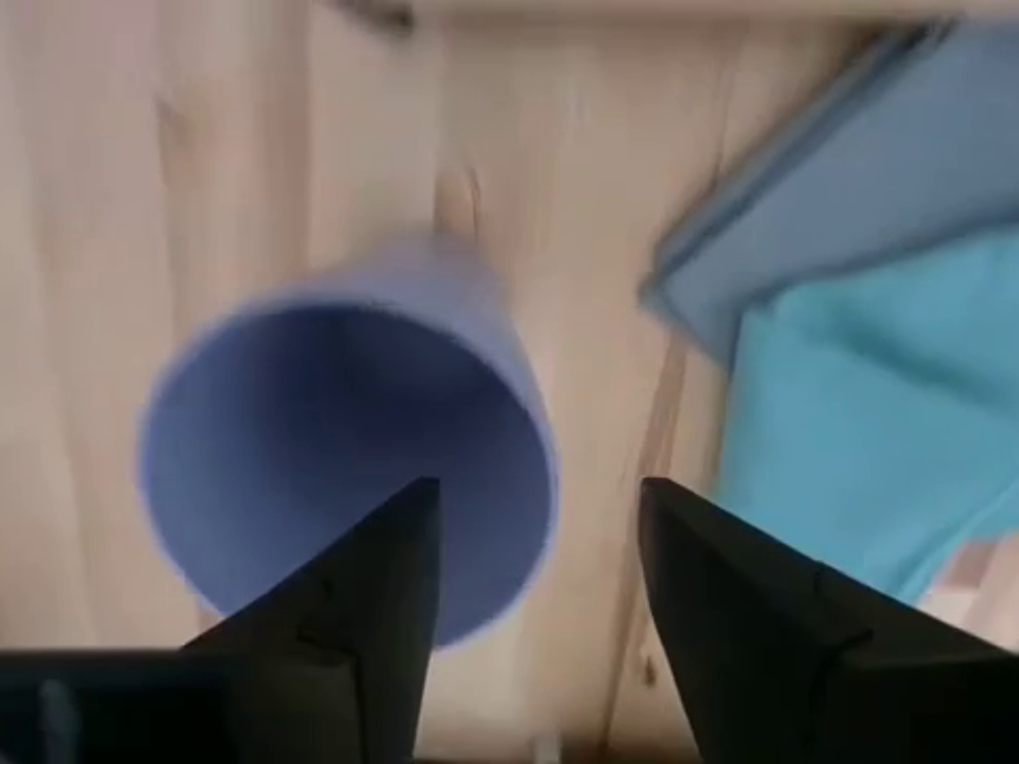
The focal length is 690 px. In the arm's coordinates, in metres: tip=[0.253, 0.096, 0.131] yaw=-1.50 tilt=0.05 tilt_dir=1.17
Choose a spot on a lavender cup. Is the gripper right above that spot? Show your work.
Lavender cup: pixel (347, 461)
Where the gripper would land: (546, 449)
Error right in the picture ≈ -0.056 m
Error up in the picture ≈ -0.036 m
Picture right, in the arm's axes = (cos(yaw), sin(yaw)) = (cos(-1.50), sin(-1.50)) = (0.071, -0.997)
Picture up, in the arm's axes = (-sin(yaw), cos(yaw)) = (0.997, 0.071)
Move = error right × picture right + error up × picture up = -0.056 × (0.071, -0.997) + (-0.036) × (0.997, 0.071) = (-0.040, 0.053) m
New position = tip + move = (0.253, 0.096) + (-0.040, 0.053) = (0.213, 0.149) m
Distance to move = √((-0.040)² + 0.053²) = 0.066 m
Lined up (within 0.02 m)? 0.066 ≥ 0.02, so no
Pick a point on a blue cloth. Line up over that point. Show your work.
Blue cloth: pixel (916, 404)
Where the gripper would land: (546, 449)
Error right in the picture ≈ 0.124 m
Error up in the picture ≈ -0.025 m, ignoring height (the point only appears above the landing spot because of the viewpoint)
Picture right, in the arm's axes = (cos(yaw), sin(yaw)) = (cos(-1.50), sin(-1.50)) = (0.071, -0.997)
Picture up, in the arm's axes = (-sin(yaw), cos(yaw)) = (0.997, 0.071)
Move = error right × picture right + error up × picture up = 0.124 × (0.071, -0.997) + (-0.025) × (0.997, 0.071) = (-0.016, -0.125) m
New position = tip + move = (0.253, 0.096) + (-0.016, -0.125) = (0.237, -0.029) m
Distance to move = √((-0.016)² + (-0.125)²) = 0.126 m
Lined up before the move (within 0.02 m)? 0.126 ≥ 0.02, so no
